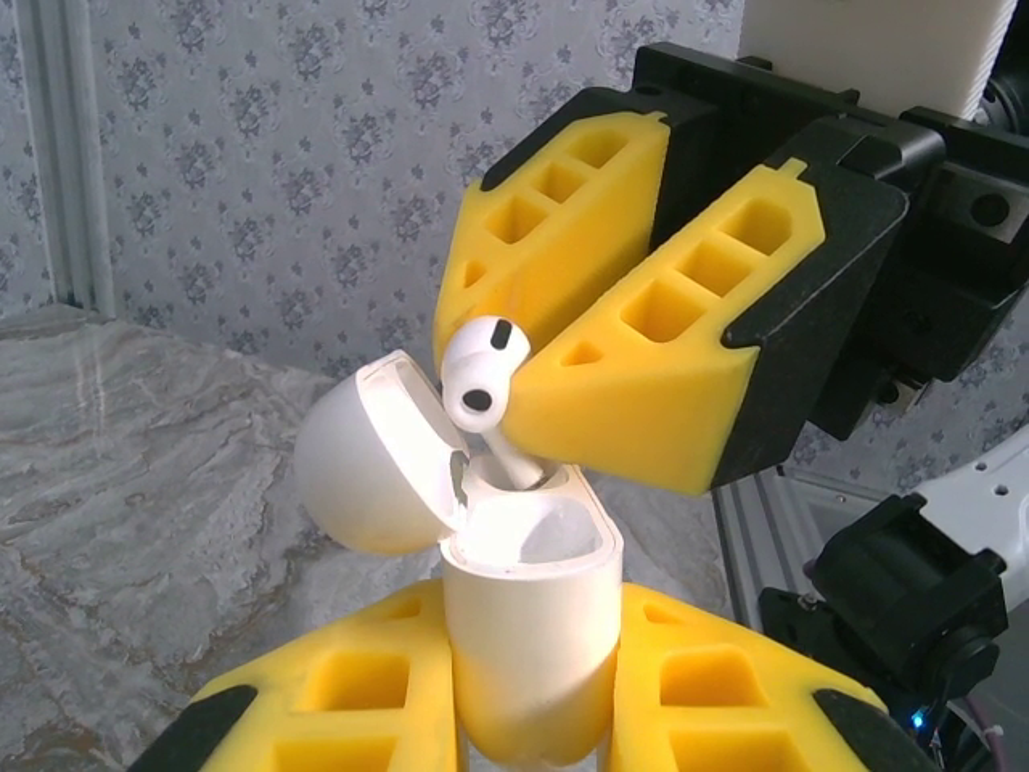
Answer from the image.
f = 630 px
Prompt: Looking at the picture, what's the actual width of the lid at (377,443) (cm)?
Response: 2.1

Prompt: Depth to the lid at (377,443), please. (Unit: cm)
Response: 7.3

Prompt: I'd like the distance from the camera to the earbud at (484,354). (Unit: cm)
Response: 8.4

